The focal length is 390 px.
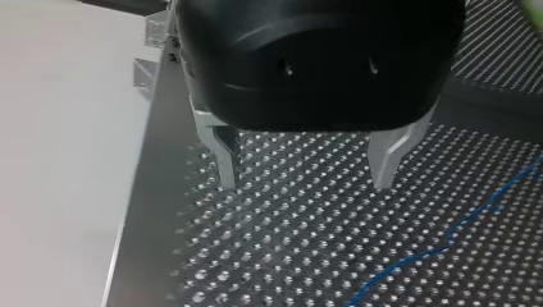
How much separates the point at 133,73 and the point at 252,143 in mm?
188

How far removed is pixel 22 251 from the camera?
0.32 metres

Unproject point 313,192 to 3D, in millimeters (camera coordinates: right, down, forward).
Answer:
(41, 30, 433)

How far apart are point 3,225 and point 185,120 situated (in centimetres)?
19.7

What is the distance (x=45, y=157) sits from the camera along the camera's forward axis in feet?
1.25

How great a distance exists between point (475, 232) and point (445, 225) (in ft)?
0.13

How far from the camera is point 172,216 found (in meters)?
0.37

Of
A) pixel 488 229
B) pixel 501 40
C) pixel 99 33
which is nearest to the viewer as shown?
pixel 488 229

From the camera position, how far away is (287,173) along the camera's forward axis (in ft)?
1.44

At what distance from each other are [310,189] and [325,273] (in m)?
0.10

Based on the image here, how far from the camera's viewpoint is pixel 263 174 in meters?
0.43

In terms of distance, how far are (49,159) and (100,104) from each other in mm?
92

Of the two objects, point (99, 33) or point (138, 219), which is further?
point (99, 33)

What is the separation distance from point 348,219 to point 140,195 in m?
0.22

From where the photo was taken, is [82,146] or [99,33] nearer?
[82,146]

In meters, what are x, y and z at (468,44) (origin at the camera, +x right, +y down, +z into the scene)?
(0.370, -0.234, 0.752)

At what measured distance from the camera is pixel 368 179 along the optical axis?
0.47 m

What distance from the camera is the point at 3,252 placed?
1.047 feet

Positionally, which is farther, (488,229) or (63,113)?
(488,229)

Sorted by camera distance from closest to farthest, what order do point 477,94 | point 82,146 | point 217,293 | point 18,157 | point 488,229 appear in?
1. point 217,293
2. point 18,157
3. point 82,146
4. point 488,229
5. point 477,94

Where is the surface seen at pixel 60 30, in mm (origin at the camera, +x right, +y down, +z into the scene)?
(-275, -174, 499)

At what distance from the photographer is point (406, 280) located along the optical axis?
40.2 centimetres

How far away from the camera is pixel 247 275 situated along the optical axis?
35.6cm
